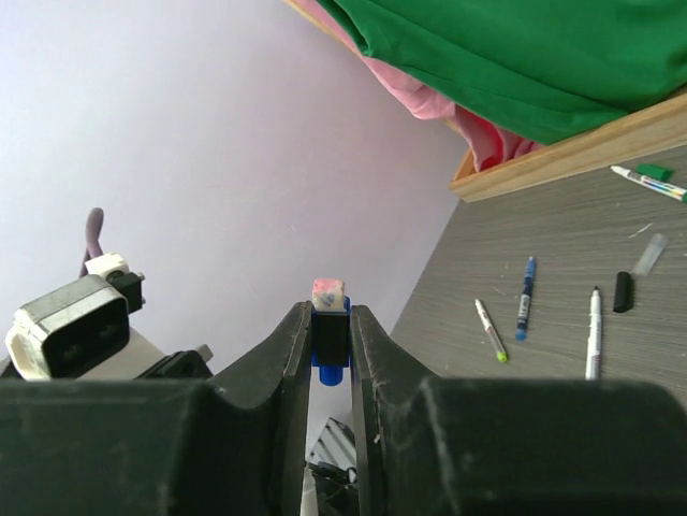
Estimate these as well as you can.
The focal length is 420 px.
Would the short blue cap at [330, 346] be farther from the viewpoint than the spot at [522, 214]?
=> No
How far would I have to move to get from the short black cap at [623, 290] to the blue pen at [525, 296] in a straight line? Use centimeters. Digits only.
=> 12.6
What depth would a depth sensor at the camera report for the spot at [398, 271]? Use centimeters. Digits only.
=> 86.0
From this vantage point, how far off is the black-tipped white pen at [592, 334]? Use centimeters. Digits only.
=> 39.9
Less than 88 cm between the lens and the green cap at [653, 169]?
=> Yes
